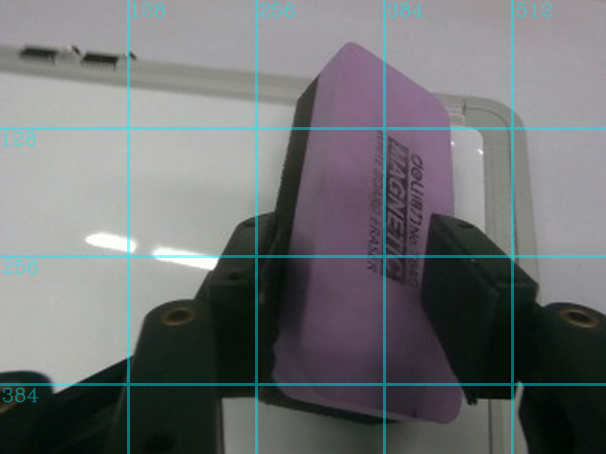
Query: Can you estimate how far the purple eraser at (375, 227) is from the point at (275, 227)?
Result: around 2.5 cm
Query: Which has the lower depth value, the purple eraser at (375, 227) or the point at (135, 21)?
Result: the purple eraser at (375, 227)
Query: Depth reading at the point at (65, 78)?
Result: around 20.2 cm
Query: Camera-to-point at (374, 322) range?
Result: around 9.2 cm
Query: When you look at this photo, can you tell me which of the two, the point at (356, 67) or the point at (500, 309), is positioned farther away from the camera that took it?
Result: the point at (356, 67)
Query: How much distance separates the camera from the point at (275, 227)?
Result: around 9.6 cm
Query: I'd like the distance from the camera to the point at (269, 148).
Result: around 17.6 cm
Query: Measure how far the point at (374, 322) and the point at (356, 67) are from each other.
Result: around 8.1 cm
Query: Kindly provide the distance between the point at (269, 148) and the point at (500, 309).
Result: around 12.6 cm
